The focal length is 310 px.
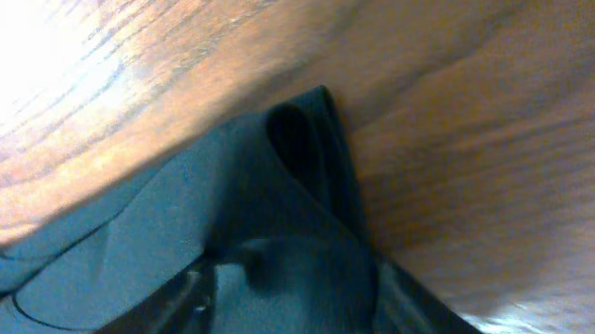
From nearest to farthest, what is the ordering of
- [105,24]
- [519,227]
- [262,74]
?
[519,227], [262,74], [105,24]

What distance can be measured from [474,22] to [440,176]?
39 millimetres

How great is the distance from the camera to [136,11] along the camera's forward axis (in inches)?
4.56

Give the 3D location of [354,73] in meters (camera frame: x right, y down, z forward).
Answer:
(0.016, -0.027, 0.087)

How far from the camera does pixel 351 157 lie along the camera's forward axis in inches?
3.64

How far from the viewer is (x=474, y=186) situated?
8.1cm

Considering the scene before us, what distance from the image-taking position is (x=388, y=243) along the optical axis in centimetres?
9.3

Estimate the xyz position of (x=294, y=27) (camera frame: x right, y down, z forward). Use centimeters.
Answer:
(-0.1, -4.2, 9.2)

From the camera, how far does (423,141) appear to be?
0.275ft

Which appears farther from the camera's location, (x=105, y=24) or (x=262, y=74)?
(x=105, y=24)

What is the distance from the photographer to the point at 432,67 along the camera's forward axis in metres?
0.079

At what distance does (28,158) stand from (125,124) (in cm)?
8.4

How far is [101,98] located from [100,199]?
4.8cm

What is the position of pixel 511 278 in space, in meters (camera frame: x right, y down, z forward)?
(0.057, 0.030, 0.081)

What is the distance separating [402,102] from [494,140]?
2.5 cm

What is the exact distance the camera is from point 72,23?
0.430 feet

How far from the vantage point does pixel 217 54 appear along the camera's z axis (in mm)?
105

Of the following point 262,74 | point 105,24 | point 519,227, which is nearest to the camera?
point 519,227

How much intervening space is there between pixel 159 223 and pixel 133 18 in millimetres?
82

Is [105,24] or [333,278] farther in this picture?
[105,24]

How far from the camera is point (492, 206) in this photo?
8.0cm
